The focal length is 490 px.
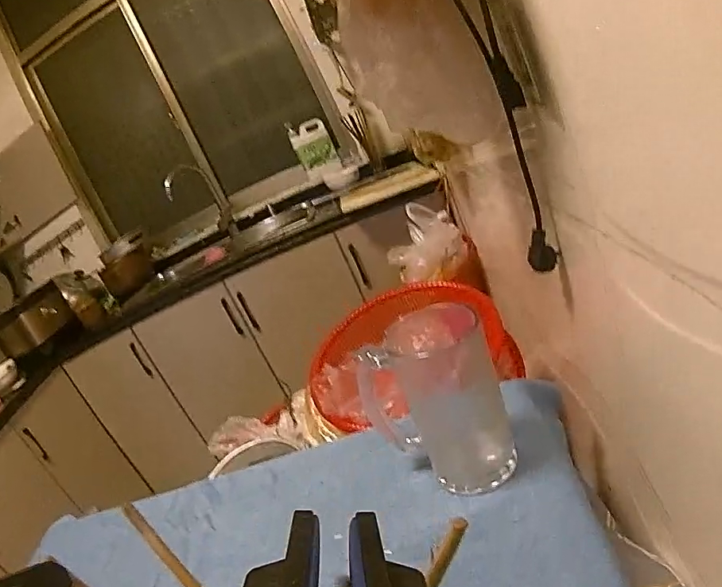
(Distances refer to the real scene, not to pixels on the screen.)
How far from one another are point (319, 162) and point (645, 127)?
1683 mm

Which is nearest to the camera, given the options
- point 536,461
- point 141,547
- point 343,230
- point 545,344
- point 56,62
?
point 536,461

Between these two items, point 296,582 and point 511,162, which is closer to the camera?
point 296,582

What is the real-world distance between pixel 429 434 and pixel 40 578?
1.032ft

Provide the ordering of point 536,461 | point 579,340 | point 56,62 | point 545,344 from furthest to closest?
1. point 56,62
2. point 545,344
3. point 579,340
4. point 536,461

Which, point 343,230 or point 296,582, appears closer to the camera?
point 296,582

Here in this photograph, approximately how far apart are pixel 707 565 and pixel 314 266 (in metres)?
1.24

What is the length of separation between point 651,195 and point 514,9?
210mm

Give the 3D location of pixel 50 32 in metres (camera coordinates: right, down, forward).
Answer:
(-1.313, -1.266, 1.640)

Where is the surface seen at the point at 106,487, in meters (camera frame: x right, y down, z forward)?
(-0.911, 0.659, 1.475)

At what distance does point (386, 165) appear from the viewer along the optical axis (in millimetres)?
1801

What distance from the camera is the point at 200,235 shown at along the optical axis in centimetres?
195.4

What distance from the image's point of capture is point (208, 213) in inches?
78.69

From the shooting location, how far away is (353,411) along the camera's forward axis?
66.7 centimetres

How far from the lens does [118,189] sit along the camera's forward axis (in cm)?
193.4

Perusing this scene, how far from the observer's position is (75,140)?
1.83m

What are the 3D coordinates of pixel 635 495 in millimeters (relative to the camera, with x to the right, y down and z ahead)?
(340, 225, 488)

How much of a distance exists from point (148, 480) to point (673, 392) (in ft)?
6.13

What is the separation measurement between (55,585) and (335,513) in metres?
0.32

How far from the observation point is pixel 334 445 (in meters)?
0.53

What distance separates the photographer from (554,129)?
43.0 centimetres

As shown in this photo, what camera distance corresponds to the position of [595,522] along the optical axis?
1.032 feet
